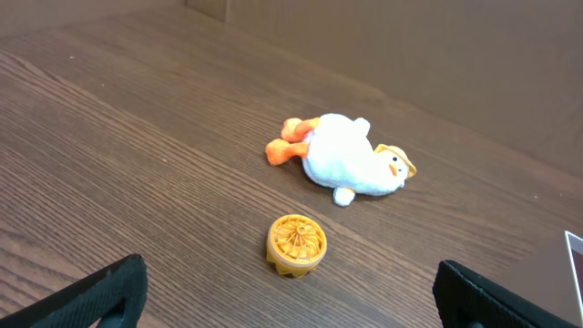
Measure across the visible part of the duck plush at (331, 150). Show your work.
True size ≈ 15.2 cm
Endpoints: (285, 122), (397, 189)
Size in the image = √((397 − 285)² + (189 − 122)²) = 131 px
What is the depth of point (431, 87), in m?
0.548
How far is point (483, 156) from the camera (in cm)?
49.7
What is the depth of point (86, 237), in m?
0.232
